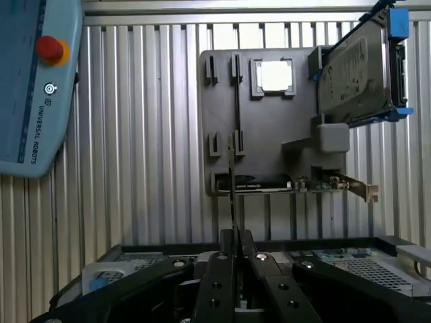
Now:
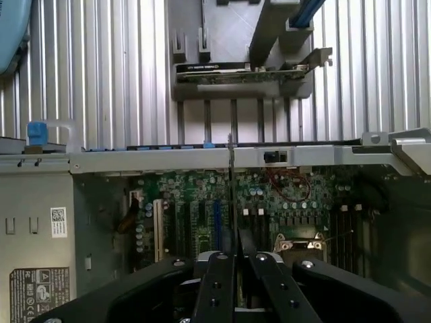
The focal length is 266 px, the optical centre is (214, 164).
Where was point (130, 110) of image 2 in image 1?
[165, 203]
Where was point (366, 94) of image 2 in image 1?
[396, 187]
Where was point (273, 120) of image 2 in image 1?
[305, 213]
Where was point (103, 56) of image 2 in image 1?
[137, 150]
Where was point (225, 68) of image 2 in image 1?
[267, 188]
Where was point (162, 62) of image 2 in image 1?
[196, 157]
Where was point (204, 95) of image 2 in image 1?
hidden
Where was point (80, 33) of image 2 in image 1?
[115, 127]
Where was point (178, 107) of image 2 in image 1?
[211, 201]
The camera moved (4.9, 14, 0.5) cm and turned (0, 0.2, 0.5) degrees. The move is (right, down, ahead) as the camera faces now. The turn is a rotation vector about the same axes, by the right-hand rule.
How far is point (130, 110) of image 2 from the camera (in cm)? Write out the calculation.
In image 1: (165, 203)
Lens distortion: small
Without the rotation = (165, 203) rotated by (0, -0.2, -0.5) degrees = (164, 203)
Disparity in y = 203 - 110 = 93 px
Pixels from centre = 203 - 164 = 39 px
Depth = (focal length · move down - pixels from centre · move ahead) / disparity = (266 · 14 - 39 · 0.5) / 93 = (3724 - 19.5) / 93 = 3704.5 / 93 = 39.8 cm
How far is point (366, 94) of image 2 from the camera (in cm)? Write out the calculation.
In image 1: (396, 187)
Lens distortion: small
Without the rotation = (396, 187) rotated by (0, -0.2, -0.5) degrees = (395, 185)
Disparity in y = 185 - 94 = 91 px
Pixels from centre = 185 - 164 = 21 px
Depth = (focal length · move down - pixels from centre · move ahead) / disparity = (266 · 14 - 21 · 0.5) / 91 = (3724 - 10.5) / 91 = 3713.5 / 91 = 40.8 cm
